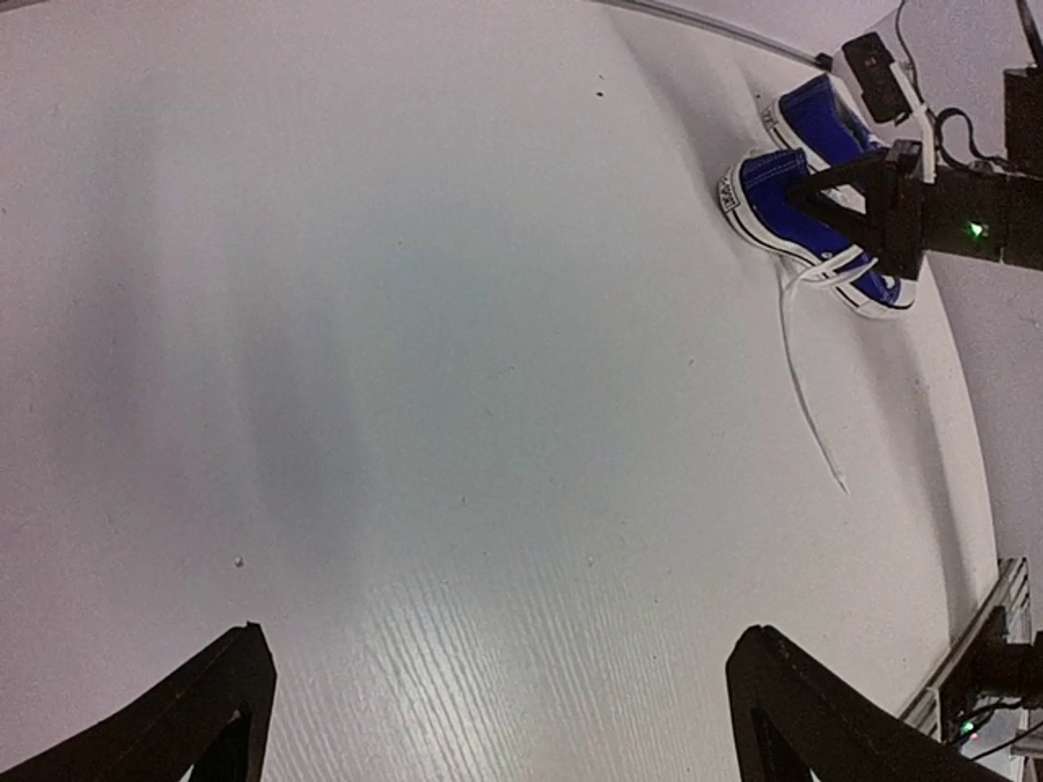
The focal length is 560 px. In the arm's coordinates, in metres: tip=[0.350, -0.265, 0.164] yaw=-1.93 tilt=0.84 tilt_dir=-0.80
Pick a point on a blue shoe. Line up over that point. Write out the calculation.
Blue shoe: pixel (752, 191)
Spot straight below the gripper: (359, 588)
Offset right in the picture: about 0.252 m
Offset up in the picture: about 0.264 m
Picture right, in the arm's axes = (cos(yaw), sin(yaw)) = (cos(-1.93), sin(-1.93)) = (-0.352, -0.936)
Picture up, in the arm's axes = (-sin(yaw), cos(yaw)) = (0.936, -0.352)
Move = offset right * picture right + offset up * picture up = 0.252 * (-0.352, -0.936) + 0.264 * (0.936, -0.352) = (0.158, -0.329) m
Goal = tip + move = (0.350, -0.265) + (0.158, -0.329) = (0.508, -0.594) m
Length of the move = sqrt(0.158^2 + (-0.329)^2) = 0.365 m
Lined up before moving (within 0.02 m)? 0.365 >= 0.02, so no
